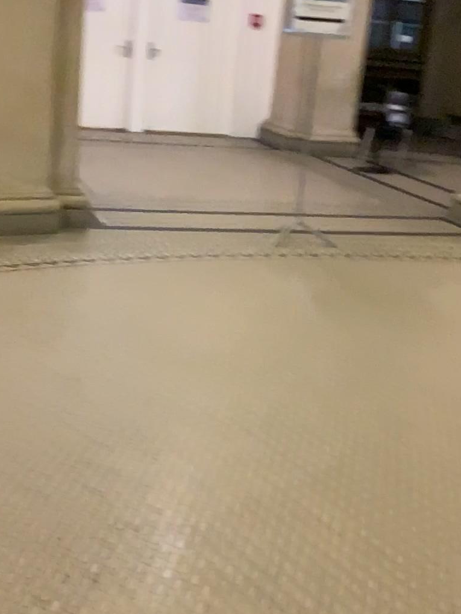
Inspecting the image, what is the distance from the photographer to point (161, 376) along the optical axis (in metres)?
4.04

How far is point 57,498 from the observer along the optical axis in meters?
2.97

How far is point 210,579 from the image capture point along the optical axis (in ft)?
8.67

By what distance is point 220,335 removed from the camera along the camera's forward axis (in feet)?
15.2

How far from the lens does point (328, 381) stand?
13.8 ft

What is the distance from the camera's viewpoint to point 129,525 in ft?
9.42

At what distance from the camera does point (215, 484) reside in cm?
317

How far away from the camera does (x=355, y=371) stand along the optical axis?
437cm
